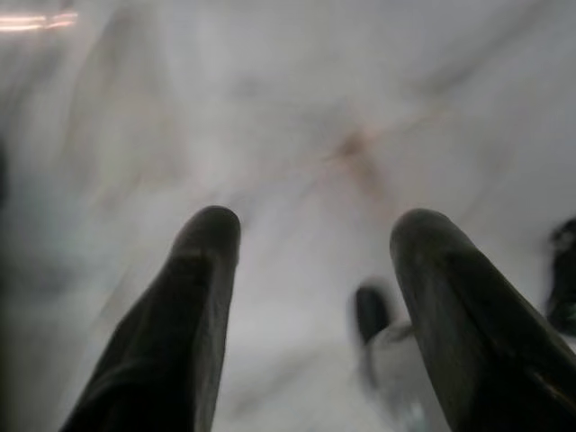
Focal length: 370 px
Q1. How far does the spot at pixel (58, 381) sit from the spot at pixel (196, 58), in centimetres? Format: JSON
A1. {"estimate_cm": 78.9}

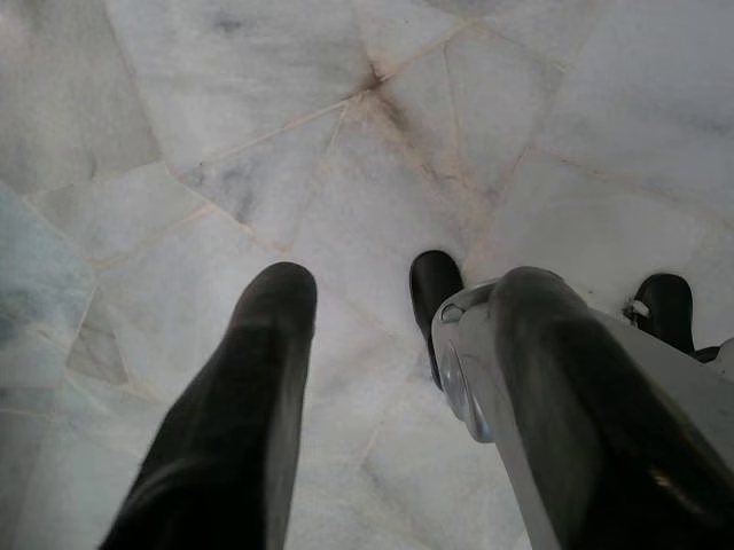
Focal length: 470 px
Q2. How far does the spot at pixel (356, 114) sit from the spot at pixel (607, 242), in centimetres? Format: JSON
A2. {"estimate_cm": 37.2}

